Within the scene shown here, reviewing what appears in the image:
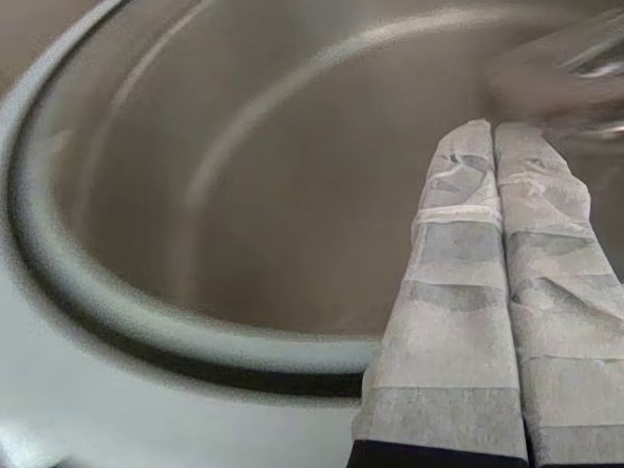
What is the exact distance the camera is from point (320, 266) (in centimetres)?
36.1

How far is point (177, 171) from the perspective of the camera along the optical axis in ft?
1.179

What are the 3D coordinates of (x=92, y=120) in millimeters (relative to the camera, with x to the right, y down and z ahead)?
(-92, -49, 313)

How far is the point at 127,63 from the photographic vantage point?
13.32 inches

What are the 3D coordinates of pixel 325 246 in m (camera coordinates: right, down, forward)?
(0.009, 0.006, 0.368)

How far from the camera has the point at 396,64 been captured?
0.405 metres

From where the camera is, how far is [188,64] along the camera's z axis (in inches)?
14.35

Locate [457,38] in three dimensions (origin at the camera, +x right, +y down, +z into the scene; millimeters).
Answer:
(87, -117, 396)

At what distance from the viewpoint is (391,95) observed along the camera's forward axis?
1.309ft

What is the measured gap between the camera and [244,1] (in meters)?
0.378

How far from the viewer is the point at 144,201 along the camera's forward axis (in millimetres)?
331

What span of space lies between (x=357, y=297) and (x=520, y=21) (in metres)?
0.185

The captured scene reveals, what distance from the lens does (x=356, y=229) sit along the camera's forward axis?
0.372 metres

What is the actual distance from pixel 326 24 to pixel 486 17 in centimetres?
9.5
